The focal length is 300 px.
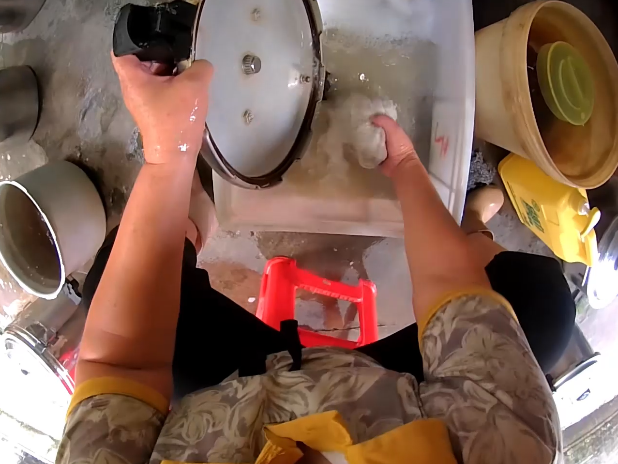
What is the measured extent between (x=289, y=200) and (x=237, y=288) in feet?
1.18

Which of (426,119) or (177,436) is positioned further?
(426,119)

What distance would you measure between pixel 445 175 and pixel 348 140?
8.00 inches

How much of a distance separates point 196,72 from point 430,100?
53.4 centimetres

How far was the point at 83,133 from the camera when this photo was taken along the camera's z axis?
59.3 cm

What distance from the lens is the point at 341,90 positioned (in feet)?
1.77

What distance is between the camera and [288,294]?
0.64 m

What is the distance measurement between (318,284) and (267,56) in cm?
49.7

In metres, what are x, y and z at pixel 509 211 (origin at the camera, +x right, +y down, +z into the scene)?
(0.549, -0.069, 0.675)

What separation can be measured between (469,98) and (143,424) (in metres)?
0.61

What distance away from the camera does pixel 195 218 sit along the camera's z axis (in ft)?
1.89

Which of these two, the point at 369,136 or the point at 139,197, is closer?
the point at 139,197

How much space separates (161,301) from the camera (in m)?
0.24

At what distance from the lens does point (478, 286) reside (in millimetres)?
287

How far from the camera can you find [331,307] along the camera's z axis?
862 millimetres

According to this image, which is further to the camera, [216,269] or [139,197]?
[216,269]

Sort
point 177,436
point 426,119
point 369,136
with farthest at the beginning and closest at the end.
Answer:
point 426,119
point 369,136
point 177,436

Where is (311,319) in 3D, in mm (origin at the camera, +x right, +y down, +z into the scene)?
(9, 253, 849)

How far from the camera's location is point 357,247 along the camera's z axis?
2.367 ft

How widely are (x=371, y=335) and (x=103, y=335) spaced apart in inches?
21.20

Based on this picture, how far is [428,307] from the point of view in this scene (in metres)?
0.30

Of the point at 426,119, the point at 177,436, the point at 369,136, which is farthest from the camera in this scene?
the point at 426,119

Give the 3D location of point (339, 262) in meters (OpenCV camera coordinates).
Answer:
(0.080, 0.077, 0.769)
